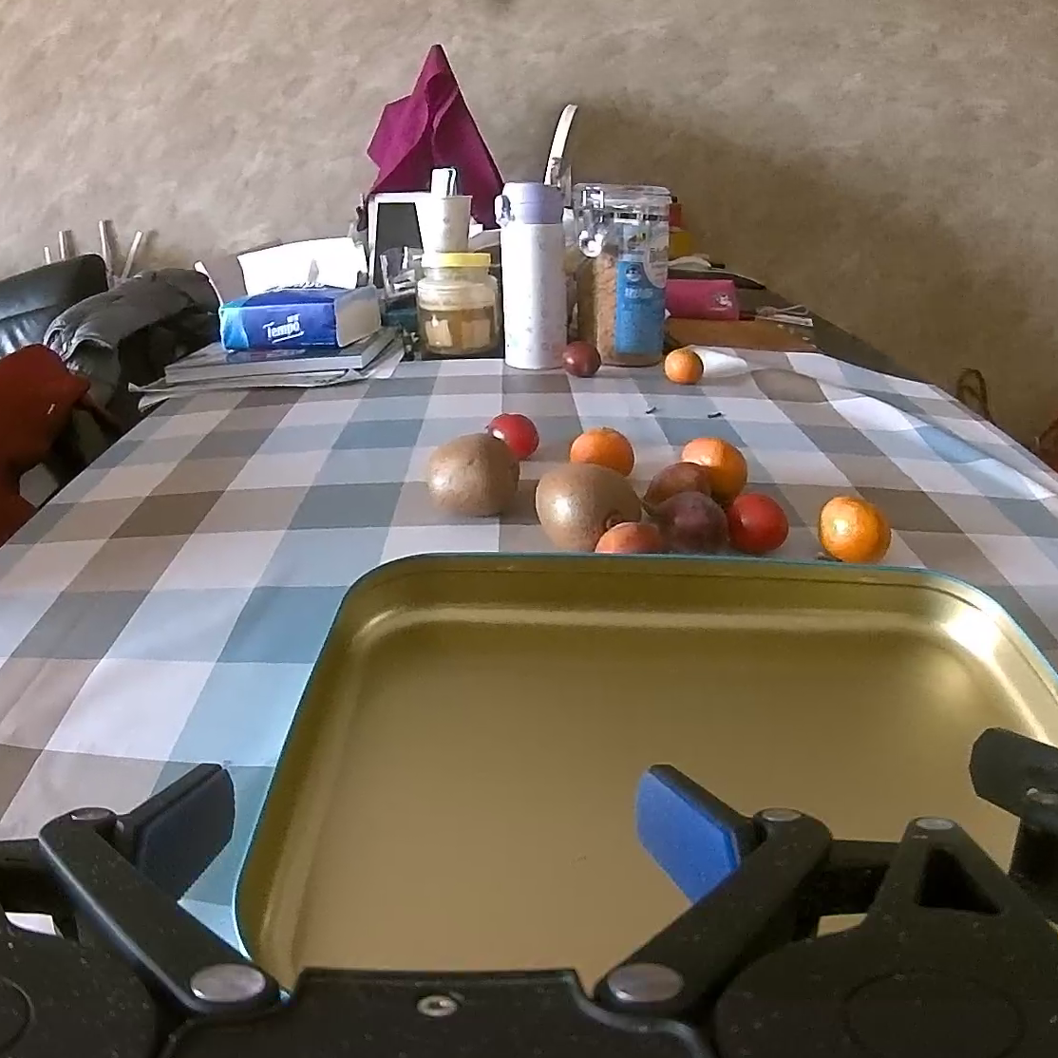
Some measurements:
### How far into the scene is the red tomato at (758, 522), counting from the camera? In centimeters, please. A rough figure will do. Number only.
36

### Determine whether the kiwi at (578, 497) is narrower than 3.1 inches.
Yes

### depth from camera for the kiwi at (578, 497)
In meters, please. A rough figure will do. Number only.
0.36

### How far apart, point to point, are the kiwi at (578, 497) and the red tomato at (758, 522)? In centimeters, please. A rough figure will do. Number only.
10

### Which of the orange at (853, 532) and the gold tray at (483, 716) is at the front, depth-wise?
gold tray

